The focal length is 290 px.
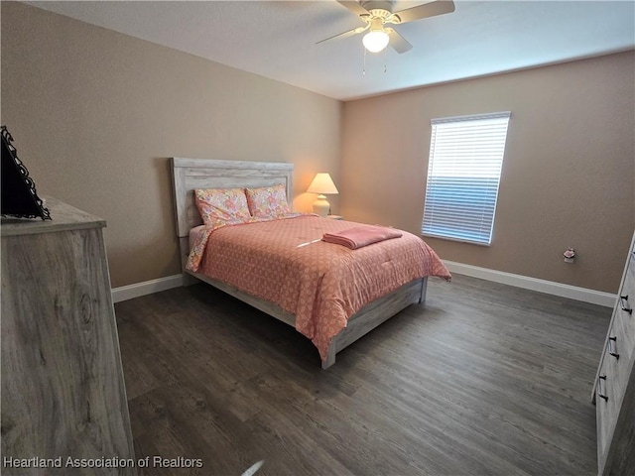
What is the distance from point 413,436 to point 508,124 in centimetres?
338

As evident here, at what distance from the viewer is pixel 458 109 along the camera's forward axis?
11.7ft

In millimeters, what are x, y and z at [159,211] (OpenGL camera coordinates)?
(-1638, 272, -2951)

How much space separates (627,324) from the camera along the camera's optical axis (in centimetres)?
130

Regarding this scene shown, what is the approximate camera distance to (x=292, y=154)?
4.12 meters

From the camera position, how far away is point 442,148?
378cm

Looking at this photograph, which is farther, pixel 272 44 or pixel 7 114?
pixel 272 44

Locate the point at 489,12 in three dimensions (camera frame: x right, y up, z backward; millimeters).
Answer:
(1227, 1609, -2033)

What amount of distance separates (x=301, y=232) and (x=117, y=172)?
70.0 inches

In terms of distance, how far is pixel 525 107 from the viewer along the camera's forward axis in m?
3.12

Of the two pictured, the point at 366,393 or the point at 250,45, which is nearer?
the point at 366,393

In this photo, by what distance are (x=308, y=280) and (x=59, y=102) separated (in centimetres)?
244

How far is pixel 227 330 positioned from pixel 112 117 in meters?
2.14

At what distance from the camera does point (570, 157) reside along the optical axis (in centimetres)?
294

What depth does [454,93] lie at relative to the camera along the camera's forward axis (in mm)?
3576

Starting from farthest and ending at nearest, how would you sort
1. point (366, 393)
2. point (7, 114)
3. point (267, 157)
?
point (267, 157)
point (7, 114)
point (366, 393)

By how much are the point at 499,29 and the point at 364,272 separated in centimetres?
221

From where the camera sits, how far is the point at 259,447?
1.34 meters

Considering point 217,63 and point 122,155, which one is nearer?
point 122,155

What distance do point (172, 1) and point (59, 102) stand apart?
1215mm

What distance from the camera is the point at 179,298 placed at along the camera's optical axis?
114 inches

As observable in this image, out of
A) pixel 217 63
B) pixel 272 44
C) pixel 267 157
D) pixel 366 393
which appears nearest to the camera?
pixel 366 393

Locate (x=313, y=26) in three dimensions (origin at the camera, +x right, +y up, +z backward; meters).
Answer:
(-0.04, 1.71, -2.30)
